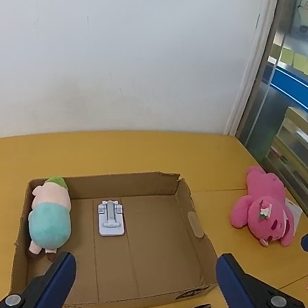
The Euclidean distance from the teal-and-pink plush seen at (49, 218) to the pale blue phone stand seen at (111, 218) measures 17.7 cm.
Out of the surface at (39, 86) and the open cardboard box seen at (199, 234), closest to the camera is the open cardboard box seen at (199, 234).
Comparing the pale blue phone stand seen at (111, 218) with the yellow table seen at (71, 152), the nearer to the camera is the pale blue phone stand.
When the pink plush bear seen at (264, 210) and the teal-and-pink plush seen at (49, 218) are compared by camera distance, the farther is the pink plush bear.
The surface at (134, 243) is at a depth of 52.0 cm.
